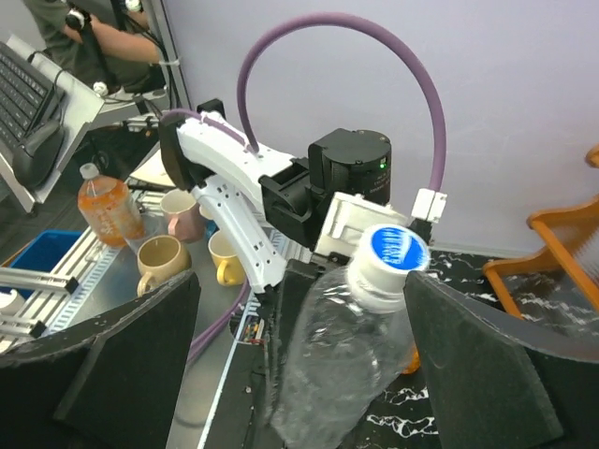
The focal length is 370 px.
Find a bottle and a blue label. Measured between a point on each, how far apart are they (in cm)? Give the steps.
Bottle: pixel (352, 341), depth ≈ 17.8 cm
Blue label: pixel (402, 252), depth ≈ 15.5 cm
Difference in the image plane ≈ 4.9 cm
Depth difference = 17.8 − 15.5 = 2.3 cm
Straight-line distance = √(difference in the image plane² + depth difference²) = √(4.9² + 2.3²) = 5.4 cm
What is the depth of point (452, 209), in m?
0.81
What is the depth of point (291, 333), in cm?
25.9
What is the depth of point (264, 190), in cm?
38.7
